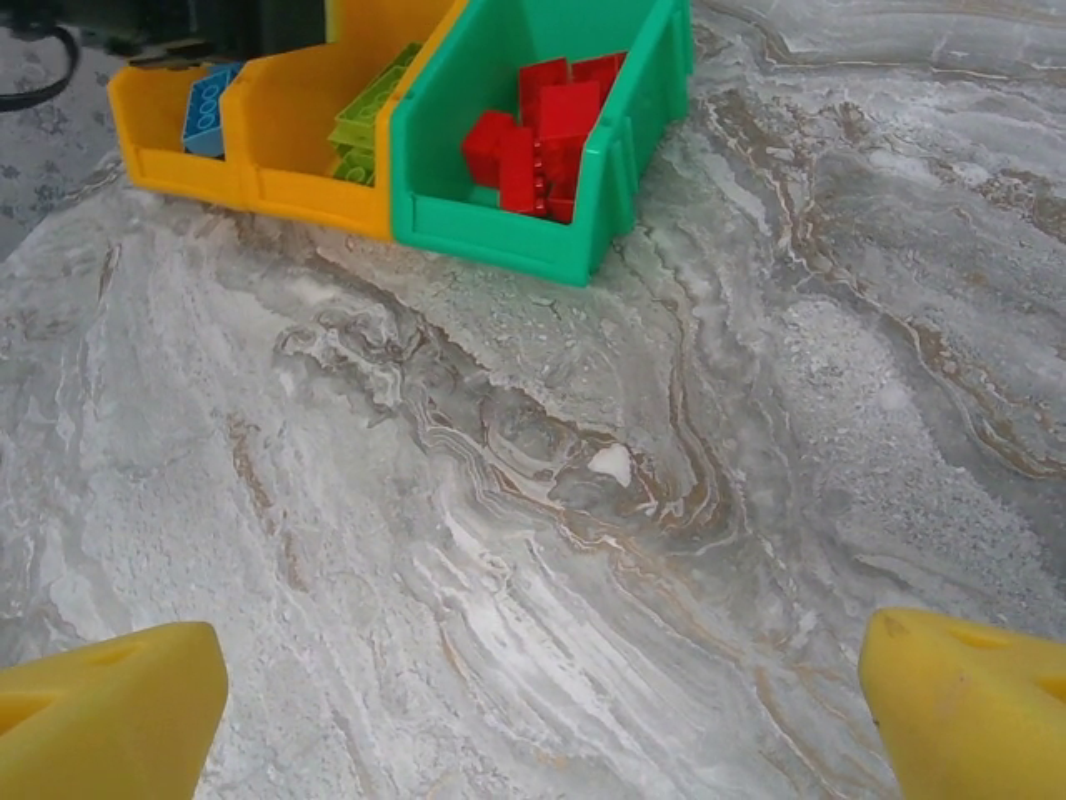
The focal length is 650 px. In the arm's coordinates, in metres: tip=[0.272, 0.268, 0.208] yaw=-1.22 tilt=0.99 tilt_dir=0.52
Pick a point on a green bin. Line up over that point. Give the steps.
Green bin: at (500, 234)
Spot straight below the gripper: (670, 726)
Gap right in the image ≈ -0.053 m
Gap up in the image ≈ 0.220 m
Image right, in the arm's axes = (cos(yaw), sin(yaw)) = (cos(-1.22), sin(-1.22)) = (0.344, -0.939)
Image up, in the arm's axes = (-sin(yaw), cos(yaw)) = (0.939, 0.344)
Move = gap right · image right + gap up · image up = -0.053 · (0.344, -0.939) + 0.220 · (0.939, 0.344) = (0.188, 0.125) m
Goal = tip + move = (0.272, 0.268) + (0.188, 0.125) = (0.460, 0.393) m
Length of the move = √(0.188² + 0.125²) = 0.226 m
Lined up before moving (within 0.02 m)? 0.226 ≥ 0.02, so no
